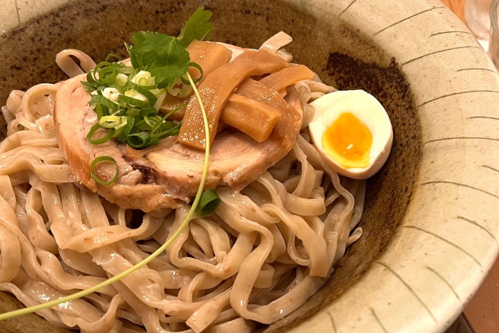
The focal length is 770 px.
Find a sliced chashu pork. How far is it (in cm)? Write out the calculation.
Pixel: (166, 158)
Opposite edges: (59, 149), (281, 158)
Size in pixels = √((281 − 59)² + (158 − 149)²) = 222 px
Real size ≈ 10.9 cm
Distance from the camera = focal length × real size / size in pixels = 770 × 10.9 / 222 = 37.8 cm
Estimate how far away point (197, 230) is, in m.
0.386
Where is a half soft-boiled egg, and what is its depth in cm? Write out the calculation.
Pixel: (351, 132)
Opposite edges: (328, 93), (376, 172)
Size in pixels = √((376 − 328)² + (172 − 93)²) = 92 px
Real size ≈ 4.8 cm
Distance from the camera = focal length × real size / size in pixels = 770 × 4.8 / 92 = 40.2 cm
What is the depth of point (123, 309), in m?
0.380
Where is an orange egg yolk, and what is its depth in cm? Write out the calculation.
Pixel: (348, 142)
Opposite edges: (336, 118), (361, 168)
Size in pixels = √((361 − 336)² + (168 − 118)²) = 56 px
Real size ≈ 2.9 cm
Distance from the camera = focal length × real size / size in pixels = 770 × 2.9 / 56 = 39.9 cm
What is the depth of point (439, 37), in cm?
38.7
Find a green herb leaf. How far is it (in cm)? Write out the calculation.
Pixel: (159, 56)
Opposite edges: (131, 36), (183, 74)
Size in pixels = √((183 − 131)² + (74 − 36)²) = 64 px
Real size ≈ 3.2 cm
Distance from the camera = focal length × real size / size in pixels = 770 × 3.2 / 64 = 38.5 cm
